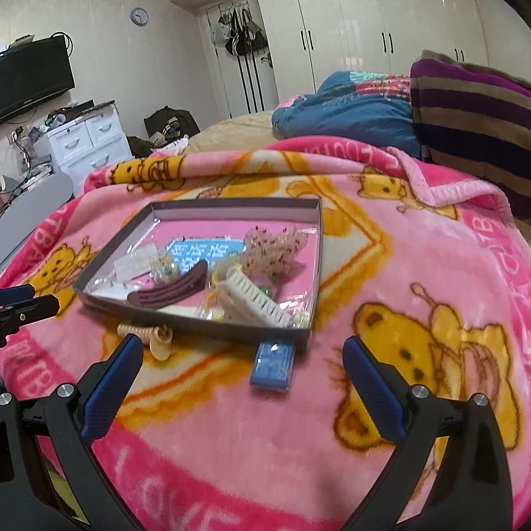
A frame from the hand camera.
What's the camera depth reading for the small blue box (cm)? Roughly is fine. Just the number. 19
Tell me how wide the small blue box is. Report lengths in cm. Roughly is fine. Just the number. 3
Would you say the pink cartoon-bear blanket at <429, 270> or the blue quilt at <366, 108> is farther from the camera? blue quilt
